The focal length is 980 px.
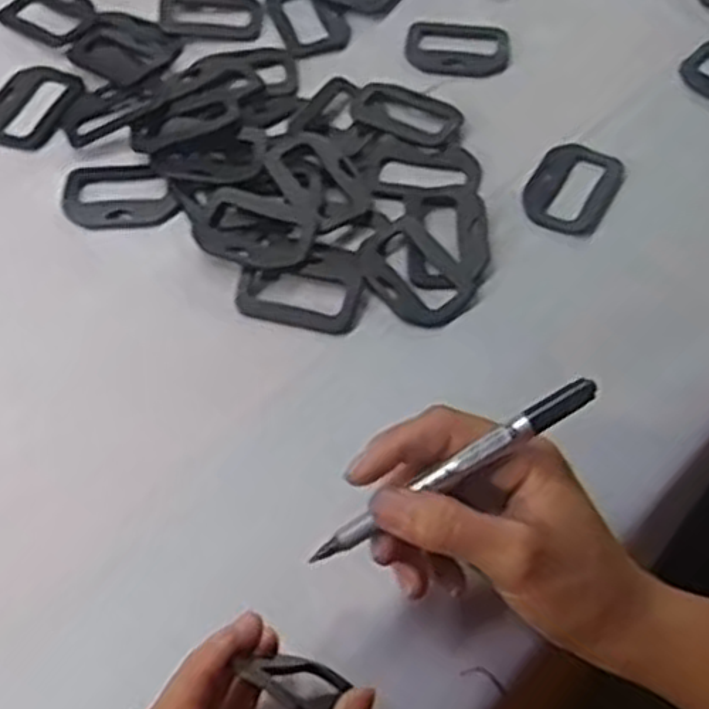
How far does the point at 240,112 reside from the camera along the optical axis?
55.1 centimetres

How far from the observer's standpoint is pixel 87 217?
52.6cm

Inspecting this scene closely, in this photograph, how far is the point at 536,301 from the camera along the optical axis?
1.597ft

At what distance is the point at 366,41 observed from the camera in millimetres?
600

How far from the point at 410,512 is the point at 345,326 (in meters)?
0.15

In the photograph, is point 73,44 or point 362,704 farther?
point 73,44

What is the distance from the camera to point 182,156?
0.54 metres

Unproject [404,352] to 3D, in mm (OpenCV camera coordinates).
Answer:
(25, -1, 478)

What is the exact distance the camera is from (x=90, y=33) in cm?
60.0

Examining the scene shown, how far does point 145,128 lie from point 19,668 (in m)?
0.30

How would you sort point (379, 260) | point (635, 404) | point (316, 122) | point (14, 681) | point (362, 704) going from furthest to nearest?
point (316, 122) → point (379, 260) → point (635, 404) → point (14, 681) → point (362, 704)

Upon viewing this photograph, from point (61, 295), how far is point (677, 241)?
0.32m

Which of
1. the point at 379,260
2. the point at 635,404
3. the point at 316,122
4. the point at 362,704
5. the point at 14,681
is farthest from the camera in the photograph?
the point at 316,122

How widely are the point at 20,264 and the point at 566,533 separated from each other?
0.32 m

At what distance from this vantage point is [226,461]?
44.6 centimetres

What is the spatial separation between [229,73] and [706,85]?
0.28m

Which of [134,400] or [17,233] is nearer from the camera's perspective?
[134,400]

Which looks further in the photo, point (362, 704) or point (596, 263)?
point (596, 263)

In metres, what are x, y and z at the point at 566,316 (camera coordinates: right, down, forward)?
(0.105, -0.019, 0.484)

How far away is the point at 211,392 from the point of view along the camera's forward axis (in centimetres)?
46.7

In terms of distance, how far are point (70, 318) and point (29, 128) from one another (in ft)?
0.45

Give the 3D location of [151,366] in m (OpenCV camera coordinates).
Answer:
(-0.097, 0.006, 0.474)

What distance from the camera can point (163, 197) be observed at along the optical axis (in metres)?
0.53
